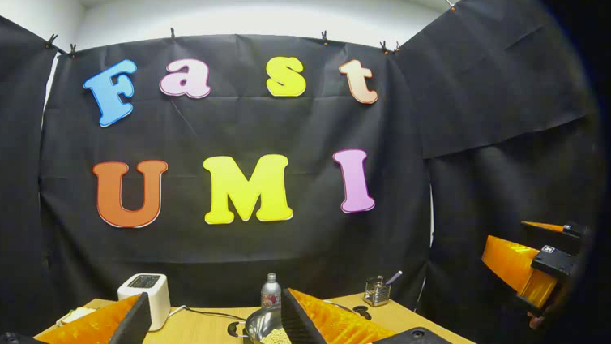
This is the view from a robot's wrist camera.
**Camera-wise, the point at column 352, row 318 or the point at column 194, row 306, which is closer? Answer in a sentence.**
Between the point at column 352, row 318 and the point at column 194, row 306, the one closer to the camera is the point at column 352, row 318.

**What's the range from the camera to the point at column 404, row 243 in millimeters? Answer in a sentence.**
The depth of the point at column 404, row 243 is 1040 mm.

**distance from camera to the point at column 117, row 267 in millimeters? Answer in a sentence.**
The range from the camera to the point at column 117, row 267 is 731 mm.

